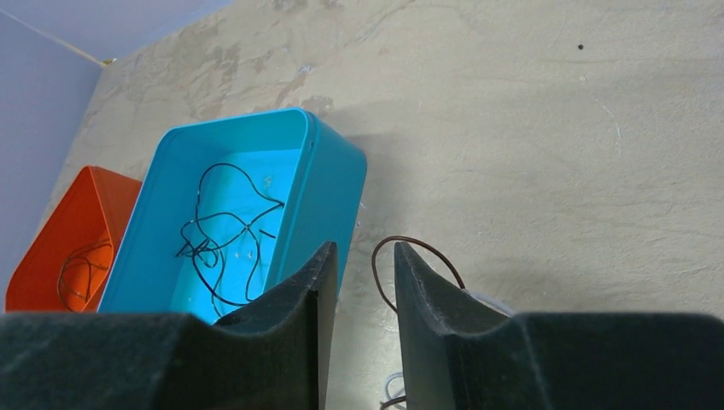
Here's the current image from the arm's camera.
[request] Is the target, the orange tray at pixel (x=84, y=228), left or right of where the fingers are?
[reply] left
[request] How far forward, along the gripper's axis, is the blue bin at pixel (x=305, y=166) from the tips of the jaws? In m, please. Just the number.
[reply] 0.071
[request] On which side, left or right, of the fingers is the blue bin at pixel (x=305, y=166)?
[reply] left
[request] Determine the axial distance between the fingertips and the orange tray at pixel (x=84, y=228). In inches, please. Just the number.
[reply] 7.0
